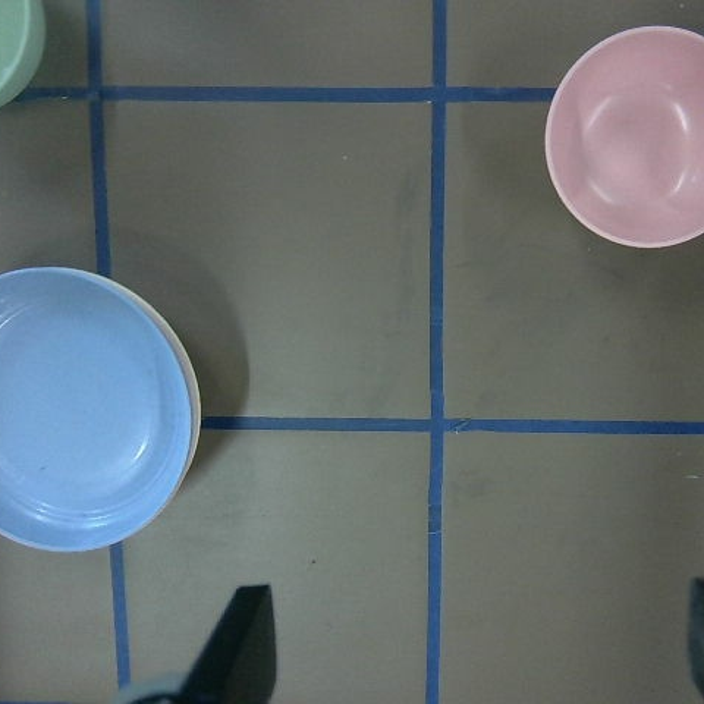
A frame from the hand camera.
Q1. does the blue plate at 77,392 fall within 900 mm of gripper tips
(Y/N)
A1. Y

